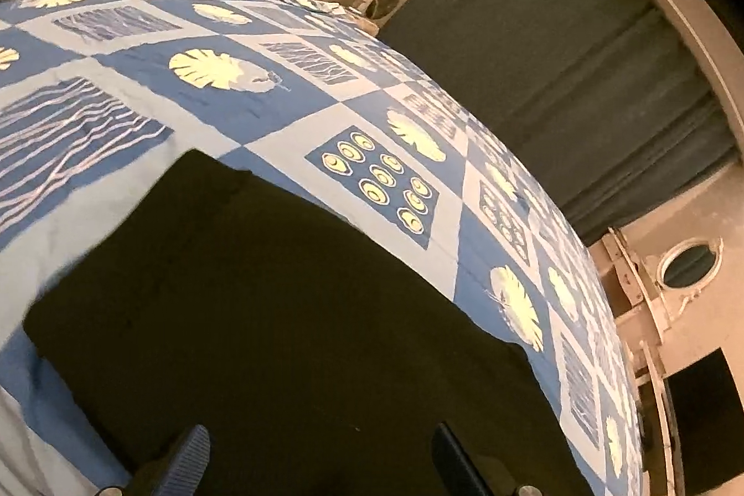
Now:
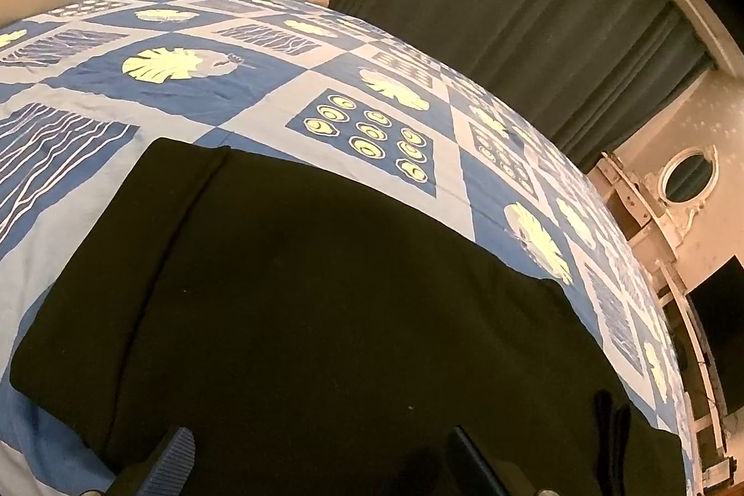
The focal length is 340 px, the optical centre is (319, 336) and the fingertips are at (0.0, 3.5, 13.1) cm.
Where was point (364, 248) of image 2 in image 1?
[346, 290]
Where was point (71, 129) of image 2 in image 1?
[112, 115]
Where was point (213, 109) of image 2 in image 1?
[243, 126]
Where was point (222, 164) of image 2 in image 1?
[240, 187]
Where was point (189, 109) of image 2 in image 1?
[221, 121]
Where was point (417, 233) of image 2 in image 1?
[396, 284]
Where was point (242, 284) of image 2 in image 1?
[235, 301]
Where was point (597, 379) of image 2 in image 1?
[544, 443]
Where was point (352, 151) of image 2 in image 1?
[360, 193]
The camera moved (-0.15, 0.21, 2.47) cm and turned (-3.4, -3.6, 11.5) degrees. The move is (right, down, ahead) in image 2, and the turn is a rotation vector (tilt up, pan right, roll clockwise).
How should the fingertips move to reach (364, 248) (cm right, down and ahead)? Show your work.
In image 1: (346, 290)
Lens distortion: too large to triangulate
Depth by eye ≈ 15.9 cm
Right of the camera = (x - centre x) × depth / focal length = (364 - 319) × 15.9 / 340 = 2.1 cm
Down from the camera = (y - centre y) × depth / focal length = (248 - 336) × 15.9 / 340 = -4.1 cm
Offset = (right, down, depth) - fingertips = (2.1, -4.1, 15.9) - (0.0, 3.5, 13.1) = (2.1, -7.6, 2.8) cm
Is that point where the fingertips would close? no
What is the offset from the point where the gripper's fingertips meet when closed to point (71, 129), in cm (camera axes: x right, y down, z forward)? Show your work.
In image 1: (112, 115)
Lens distortion: too large to triangulate
Depth by eye ≈ 16.0 cm
Right of the camera ≈ -17.9 cm
Down from the camera ≈ -14.9 cm
Offset = (right, down, depth) - fingertips = (-17.9, -14.9, 16.0) - (0.0, 3.5, 13.1) = (-17.9, -18.4, 2.9) cm
Is that point where the fingertips would close? no
